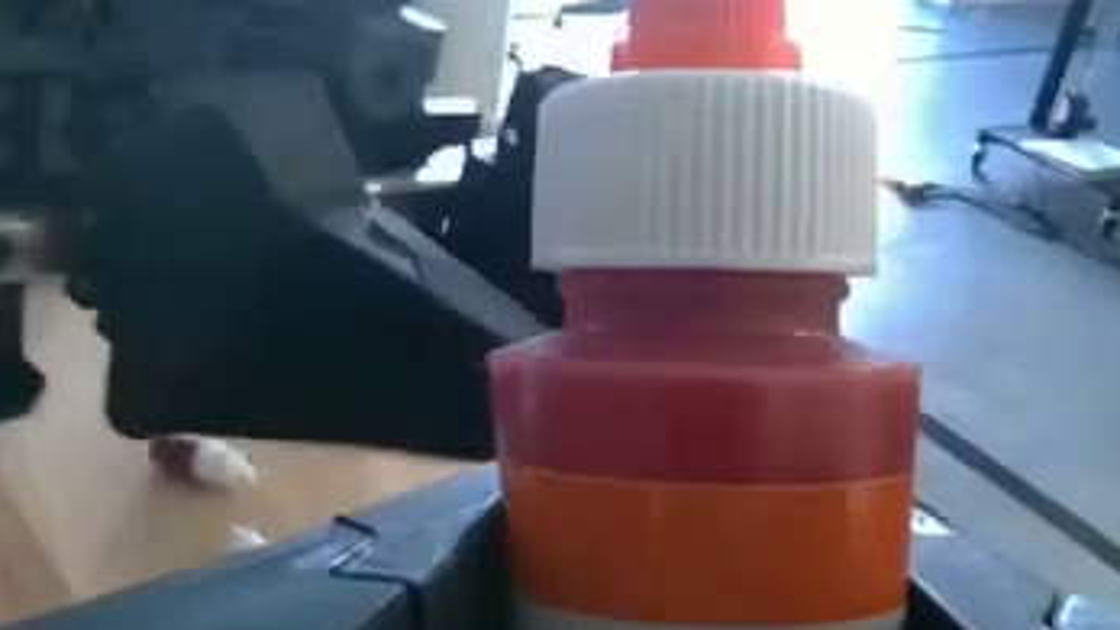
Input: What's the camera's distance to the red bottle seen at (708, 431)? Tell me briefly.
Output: Close to 2.7 inches.
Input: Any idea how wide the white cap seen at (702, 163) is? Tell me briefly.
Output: Approximately 0.5 inches.
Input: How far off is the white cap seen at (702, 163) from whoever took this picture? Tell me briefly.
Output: Maybe 2.9 inches.
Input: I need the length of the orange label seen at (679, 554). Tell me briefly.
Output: About 1.2 inches.
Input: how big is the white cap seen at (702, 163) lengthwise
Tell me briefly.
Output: Approximately 1.0 inches.
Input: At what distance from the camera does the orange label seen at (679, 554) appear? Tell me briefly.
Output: Estimated at 2.8 inches.
